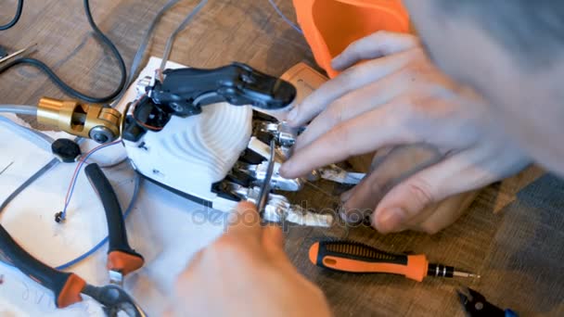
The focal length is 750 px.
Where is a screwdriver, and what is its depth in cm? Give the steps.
Pixel: (378, 260)
Endpoints: (309, 251), (478, 275)
Span in pixels = sqrt((478 - 309)^2 + (275 - 251)^2) = 171 px
True span: about 15.2 cm
Distance from the camera = focal length * true span / span in pixels = 750 * 15.2 / 171 = 66.7 cm
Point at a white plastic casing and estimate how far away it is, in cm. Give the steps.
Pixel: (194, 149)
Endpoints: (139, 171), (251, 123)
Span in pixels = sqrt((251 - 139)^2 + (171 - 123)^2) = 122 px
True span: about 10.9 cm
Distance from the camera = focal length * true span / span in pixels = 750 * 10.9 / 122 = 67.0 cm
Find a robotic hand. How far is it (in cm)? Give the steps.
Pixel: (202, 135)
Endpoints: (44, 99), (344, 174)
Span in pixels = sqrt((344 - 44)^2 + (174 - 99)^2) = 309 px
True span: about 27.6 cm
Distance from the camera = focal length * true span / span in pixels = 750 * 27.6 / 309 = 67.0 cm
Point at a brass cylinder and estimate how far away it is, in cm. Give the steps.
Pixel: (80, 118)
Endpoints: (37, 109), (119, 126)
Span in pixels = sqrt((119 - 37)^2 + (126 - 109)^2) = 84 px
True span: about 7.5 cm
Distance from the camera = focal length * true span / span in pixels = 750 * 7.5 / 84 = 67.0 cm
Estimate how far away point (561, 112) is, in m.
0.381
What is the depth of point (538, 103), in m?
0.384
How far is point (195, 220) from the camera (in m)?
0.715
